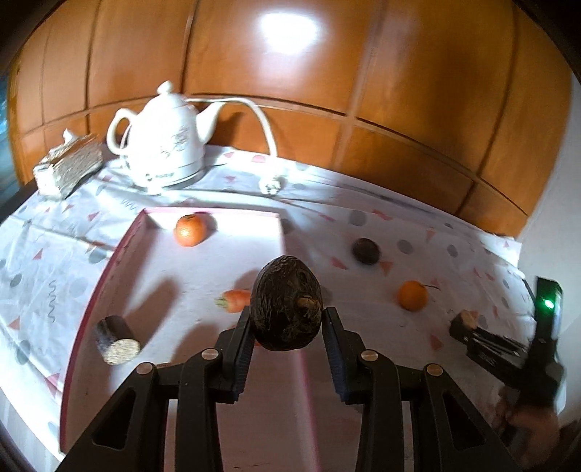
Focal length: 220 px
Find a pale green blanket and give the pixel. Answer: No pale green blanket in view, so I can't say.
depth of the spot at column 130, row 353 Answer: approximately 134 millimeters
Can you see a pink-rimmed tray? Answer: yes
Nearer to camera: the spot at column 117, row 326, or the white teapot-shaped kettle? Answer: the spot at column 117, row 326
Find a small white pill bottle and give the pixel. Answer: I can't tell, because I don't see any small white pill bottle.
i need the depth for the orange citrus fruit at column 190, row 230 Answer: approximately 235 millimeters
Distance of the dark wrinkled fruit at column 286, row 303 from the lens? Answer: approximately 100 millimeters
